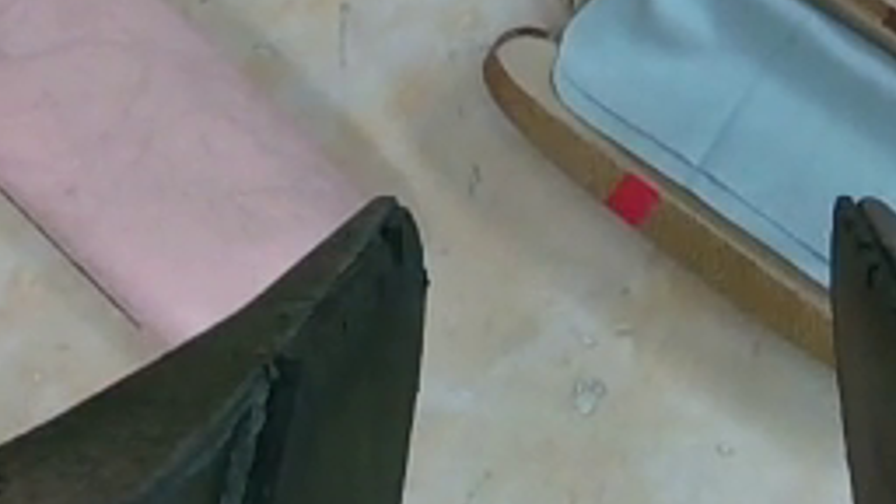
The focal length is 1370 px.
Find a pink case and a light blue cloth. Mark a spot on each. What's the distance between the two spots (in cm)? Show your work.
Pink case: at (155, 162), depth ≈ 33.0 cm
Light blue cloth: at (698, 64), depth ≈ 36.9 cm
Difference across the image ≈ 13.5 cm
Depth difference = 36.9 − 33.0 = 3.9 cm
Total distance = √(difference across the image² + depth difference²) = √(13.5² + 3.9²) = 14.1 cm
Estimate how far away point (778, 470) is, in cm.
36.2
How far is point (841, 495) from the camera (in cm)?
36.2
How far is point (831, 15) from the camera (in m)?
0.35
